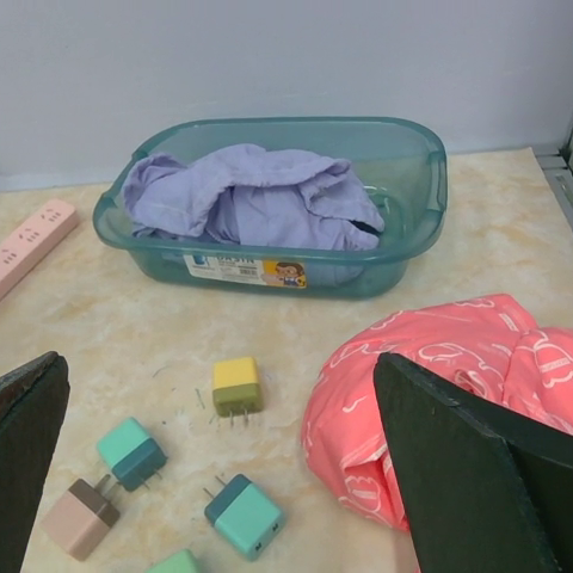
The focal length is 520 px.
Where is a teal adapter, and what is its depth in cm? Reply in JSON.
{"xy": [242, 512], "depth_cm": 36.8}
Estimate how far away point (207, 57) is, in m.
0.651
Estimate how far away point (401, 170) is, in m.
0.600
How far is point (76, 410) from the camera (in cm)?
49.0
